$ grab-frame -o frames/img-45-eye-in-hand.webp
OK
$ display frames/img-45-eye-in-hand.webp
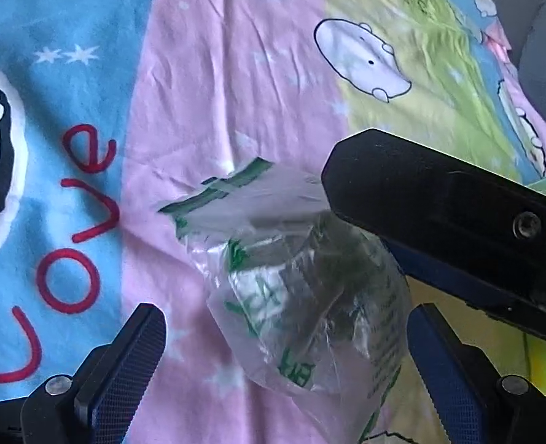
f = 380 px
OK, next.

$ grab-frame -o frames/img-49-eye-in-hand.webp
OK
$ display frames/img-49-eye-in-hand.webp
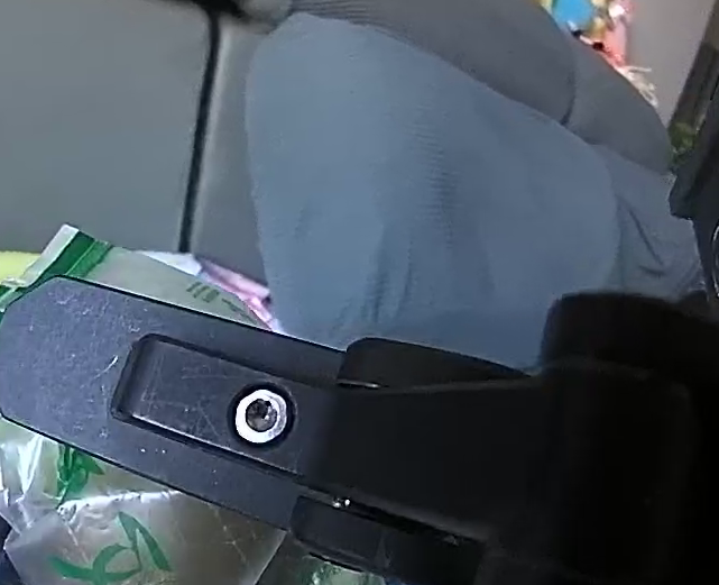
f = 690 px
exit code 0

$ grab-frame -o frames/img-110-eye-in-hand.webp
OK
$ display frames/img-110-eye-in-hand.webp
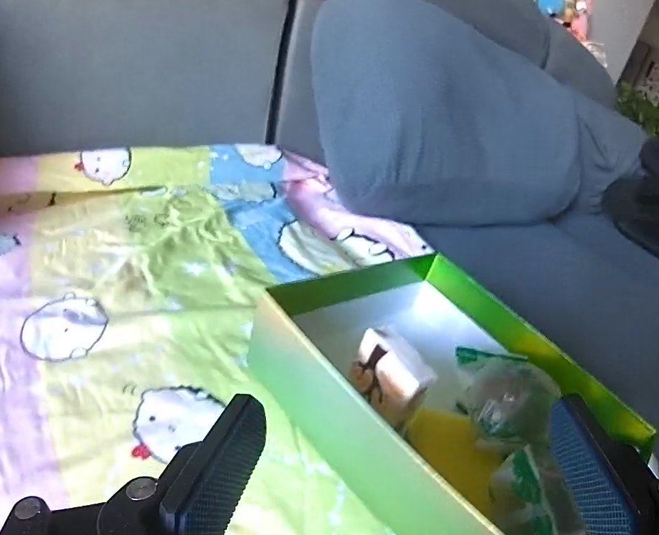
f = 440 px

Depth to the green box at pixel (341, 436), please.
25.0 centimetres
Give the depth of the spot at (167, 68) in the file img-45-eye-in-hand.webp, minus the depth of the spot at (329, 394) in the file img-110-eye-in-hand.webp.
-9.0 centimetres
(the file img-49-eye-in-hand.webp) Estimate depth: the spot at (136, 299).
7.1 centimetres
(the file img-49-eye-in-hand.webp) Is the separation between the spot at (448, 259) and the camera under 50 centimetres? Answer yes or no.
No
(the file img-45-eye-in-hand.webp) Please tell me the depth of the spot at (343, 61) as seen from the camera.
22.9 centimetres
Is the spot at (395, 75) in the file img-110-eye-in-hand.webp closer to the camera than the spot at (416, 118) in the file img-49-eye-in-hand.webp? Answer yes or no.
Yes
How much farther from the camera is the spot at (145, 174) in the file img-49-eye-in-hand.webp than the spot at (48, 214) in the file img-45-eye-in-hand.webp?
55.1 centimetres
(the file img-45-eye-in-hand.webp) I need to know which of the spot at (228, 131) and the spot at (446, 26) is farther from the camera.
The spot at (446, 26)
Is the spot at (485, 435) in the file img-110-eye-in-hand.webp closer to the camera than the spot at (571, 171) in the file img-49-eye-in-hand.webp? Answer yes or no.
Yes
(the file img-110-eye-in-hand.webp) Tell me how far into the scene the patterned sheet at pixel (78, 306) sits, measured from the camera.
33.4 centimetres
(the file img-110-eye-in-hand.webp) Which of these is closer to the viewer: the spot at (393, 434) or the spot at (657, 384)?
The spot at (393, 434)
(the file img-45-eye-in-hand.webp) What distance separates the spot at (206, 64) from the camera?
17.3 centimetres
